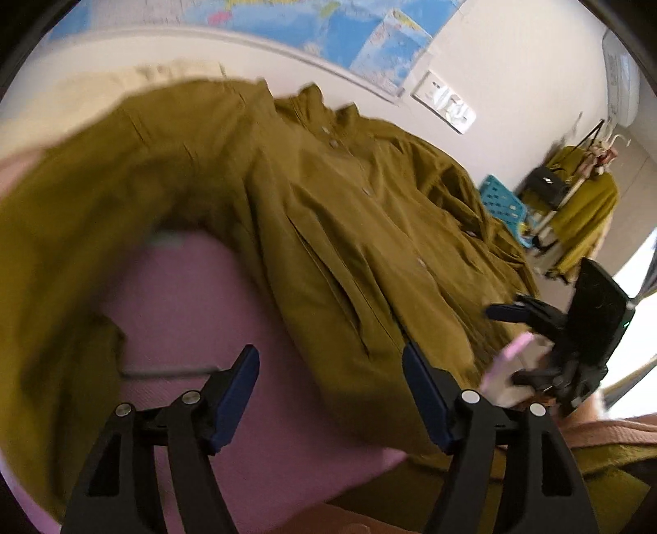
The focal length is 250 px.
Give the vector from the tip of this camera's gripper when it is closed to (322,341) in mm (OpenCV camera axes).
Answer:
(-2, 1, 13)

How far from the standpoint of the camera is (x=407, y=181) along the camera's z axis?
0.438m

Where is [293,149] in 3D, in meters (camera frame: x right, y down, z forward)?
(-0.041, -0.157, 0.272)

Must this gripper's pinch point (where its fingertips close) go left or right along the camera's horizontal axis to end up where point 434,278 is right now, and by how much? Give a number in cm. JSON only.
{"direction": "right", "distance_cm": 12.7}

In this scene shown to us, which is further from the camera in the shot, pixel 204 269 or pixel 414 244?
pixel 414 244

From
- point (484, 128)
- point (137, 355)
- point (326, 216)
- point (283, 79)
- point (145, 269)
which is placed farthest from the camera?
point (484, 128)

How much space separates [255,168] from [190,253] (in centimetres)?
9.1

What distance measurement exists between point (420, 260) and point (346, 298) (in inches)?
6.30

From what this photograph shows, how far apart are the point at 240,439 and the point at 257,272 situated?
108mm

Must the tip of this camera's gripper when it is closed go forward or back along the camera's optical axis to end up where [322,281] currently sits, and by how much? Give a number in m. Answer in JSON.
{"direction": "forward", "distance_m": 0.027}

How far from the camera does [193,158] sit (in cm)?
13.9

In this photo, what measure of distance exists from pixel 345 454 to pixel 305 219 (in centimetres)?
16.8

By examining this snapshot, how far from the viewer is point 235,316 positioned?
0.154m

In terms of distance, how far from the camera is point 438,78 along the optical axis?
16.48 inches

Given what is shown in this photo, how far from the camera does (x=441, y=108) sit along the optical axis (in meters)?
0.501

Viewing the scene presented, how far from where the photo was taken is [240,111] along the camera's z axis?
0.588 ft

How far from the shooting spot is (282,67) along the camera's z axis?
0.336 meters

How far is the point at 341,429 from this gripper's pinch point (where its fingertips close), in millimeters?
59

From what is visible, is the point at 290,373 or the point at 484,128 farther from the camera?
the point at 484,128

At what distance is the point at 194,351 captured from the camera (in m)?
0.126

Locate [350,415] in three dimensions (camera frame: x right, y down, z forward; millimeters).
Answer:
(13, 78, 129)

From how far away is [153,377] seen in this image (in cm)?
10.5

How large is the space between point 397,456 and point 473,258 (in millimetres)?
335

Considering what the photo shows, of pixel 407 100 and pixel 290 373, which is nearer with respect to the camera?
pixel 290 373

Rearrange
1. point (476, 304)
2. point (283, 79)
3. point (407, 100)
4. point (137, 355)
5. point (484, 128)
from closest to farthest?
point (137, 355) → point (476, 304) → point (283, 79) → point (407, 100) → point (484, 128)

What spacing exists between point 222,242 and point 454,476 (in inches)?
7.76

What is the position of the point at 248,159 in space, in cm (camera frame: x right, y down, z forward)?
(-6.9, -10.4, 19.4)
